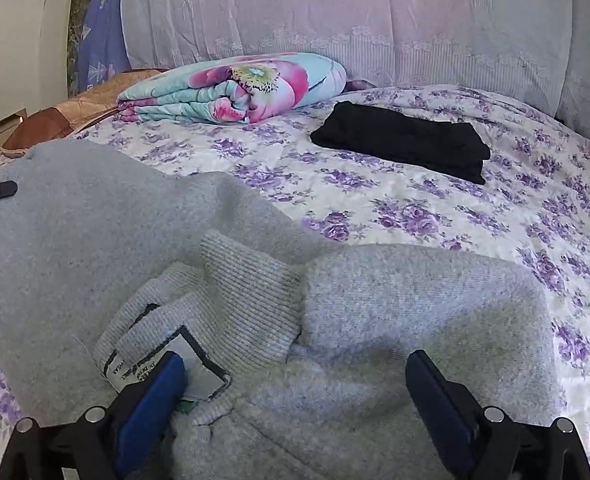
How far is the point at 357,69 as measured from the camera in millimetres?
706

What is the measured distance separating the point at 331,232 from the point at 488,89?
0.671 metres

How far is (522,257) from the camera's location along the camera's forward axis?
22.4 centimetres

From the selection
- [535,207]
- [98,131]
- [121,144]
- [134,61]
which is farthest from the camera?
[134,61]

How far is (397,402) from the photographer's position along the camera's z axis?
0.336ft

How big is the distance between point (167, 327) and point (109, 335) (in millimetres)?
31

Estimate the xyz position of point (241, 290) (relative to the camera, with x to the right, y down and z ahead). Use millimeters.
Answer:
(-24, 22, 125)

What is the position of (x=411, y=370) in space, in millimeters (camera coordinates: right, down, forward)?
(46, 50, 99)

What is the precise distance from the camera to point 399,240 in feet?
0.756

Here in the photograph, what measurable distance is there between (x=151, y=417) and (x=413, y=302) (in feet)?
0.371

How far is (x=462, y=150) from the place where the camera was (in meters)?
0.388

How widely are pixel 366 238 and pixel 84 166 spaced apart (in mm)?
242

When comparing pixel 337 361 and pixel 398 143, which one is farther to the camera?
pixel 398 143

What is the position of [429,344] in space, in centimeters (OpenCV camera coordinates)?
(6.3, 4.7, 11.8)

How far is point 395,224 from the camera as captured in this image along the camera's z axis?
0.251m

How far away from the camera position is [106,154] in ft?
0.674

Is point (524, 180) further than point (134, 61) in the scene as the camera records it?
No

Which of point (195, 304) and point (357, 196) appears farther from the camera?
point (357, 196)

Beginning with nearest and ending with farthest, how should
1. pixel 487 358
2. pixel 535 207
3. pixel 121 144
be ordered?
pixel 487 358
pixel 535 207
pixel 121 144

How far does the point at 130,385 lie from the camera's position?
0.256ft

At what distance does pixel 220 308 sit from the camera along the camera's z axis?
4.90 inches

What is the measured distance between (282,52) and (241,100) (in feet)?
1.324

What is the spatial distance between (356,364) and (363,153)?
0.352m
